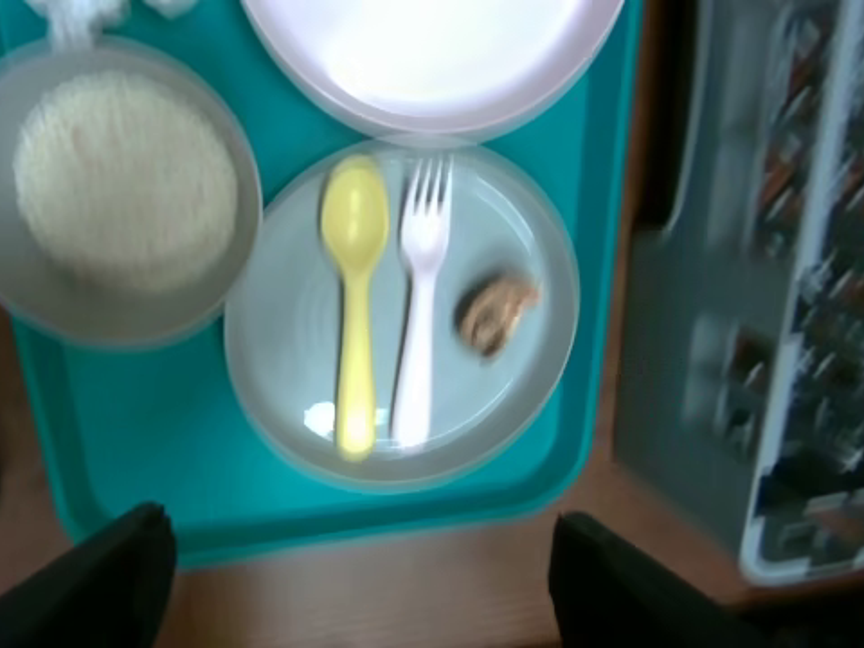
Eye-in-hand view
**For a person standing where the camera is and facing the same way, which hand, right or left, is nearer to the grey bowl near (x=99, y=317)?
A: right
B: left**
B

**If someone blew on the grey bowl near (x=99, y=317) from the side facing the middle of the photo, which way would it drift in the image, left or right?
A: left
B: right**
A

